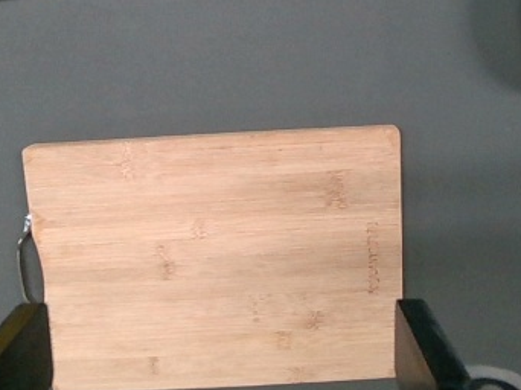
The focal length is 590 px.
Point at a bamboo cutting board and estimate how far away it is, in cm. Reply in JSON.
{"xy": [235, 258], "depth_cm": 53.4}
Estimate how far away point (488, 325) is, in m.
0.56
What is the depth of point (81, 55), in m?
0.52
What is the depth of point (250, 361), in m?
0.55
